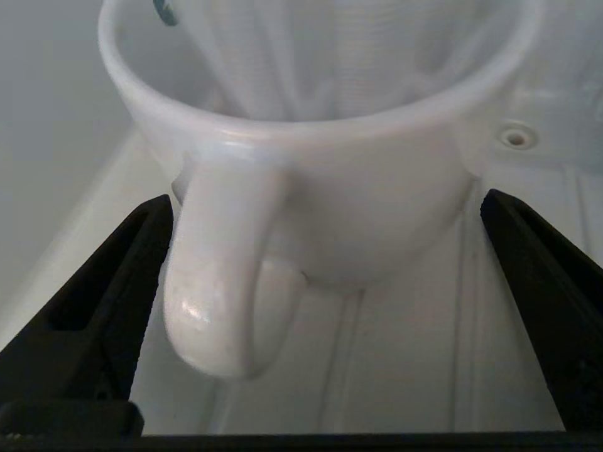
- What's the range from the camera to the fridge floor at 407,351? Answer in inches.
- About 4.2 inches
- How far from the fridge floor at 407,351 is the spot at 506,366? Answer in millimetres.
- About 24 millimetres
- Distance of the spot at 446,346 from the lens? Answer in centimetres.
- About 10.6 centimetres
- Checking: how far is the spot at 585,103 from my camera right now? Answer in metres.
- About 0.157 metres
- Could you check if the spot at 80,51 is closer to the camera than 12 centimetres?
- No
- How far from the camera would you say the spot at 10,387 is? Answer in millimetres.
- About 61 millimetres
